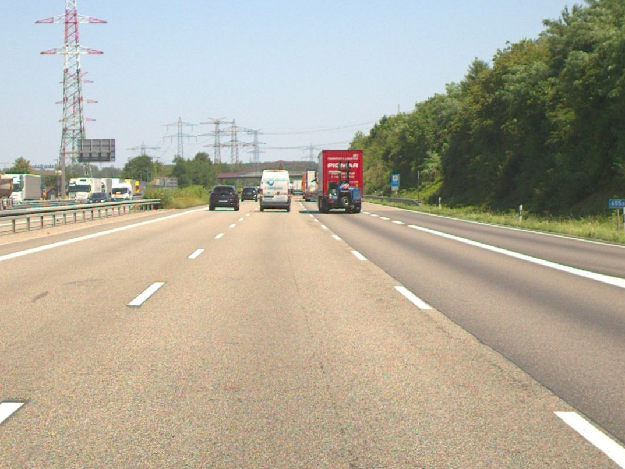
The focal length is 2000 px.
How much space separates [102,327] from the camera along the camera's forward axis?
21.6m

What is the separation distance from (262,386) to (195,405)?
4.69 ft

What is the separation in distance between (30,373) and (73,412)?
2815 millimetres

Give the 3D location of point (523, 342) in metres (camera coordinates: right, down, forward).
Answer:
(2.16, 1.10, 20.47)

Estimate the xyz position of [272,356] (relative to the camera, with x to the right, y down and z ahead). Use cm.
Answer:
(-36, 111, 1821)

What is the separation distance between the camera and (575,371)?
55.9ft

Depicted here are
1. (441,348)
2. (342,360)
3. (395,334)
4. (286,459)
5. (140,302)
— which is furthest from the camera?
(140,302)

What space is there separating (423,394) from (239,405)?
1.65 m

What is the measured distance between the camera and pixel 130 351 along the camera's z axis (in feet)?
60.8

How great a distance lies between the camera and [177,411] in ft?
45.0

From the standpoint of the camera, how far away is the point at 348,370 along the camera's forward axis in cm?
1680

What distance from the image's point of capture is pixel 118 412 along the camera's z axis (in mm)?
13608

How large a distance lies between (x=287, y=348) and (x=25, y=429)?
266 inches

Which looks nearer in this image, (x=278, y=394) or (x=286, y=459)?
(x=286, y=459)

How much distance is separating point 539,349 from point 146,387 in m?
5.44

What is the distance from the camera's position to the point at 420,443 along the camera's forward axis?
12.1 metres

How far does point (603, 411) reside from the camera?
46.3 ft

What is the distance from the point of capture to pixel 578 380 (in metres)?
16.4

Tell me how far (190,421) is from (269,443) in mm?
1090

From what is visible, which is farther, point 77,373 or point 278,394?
point 77,373

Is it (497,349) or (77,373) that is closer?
(77,373)

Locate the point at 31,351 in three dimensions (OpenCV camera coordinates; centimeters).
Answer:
(-260, 107, 1846)

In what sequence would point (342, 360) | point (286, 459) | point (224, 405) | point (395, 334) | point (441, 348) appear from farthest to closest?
1. point (395, 334)
2. point (441, 348)
3. point (342, 360)
4. point (224, 405)
5. point (286, 459)
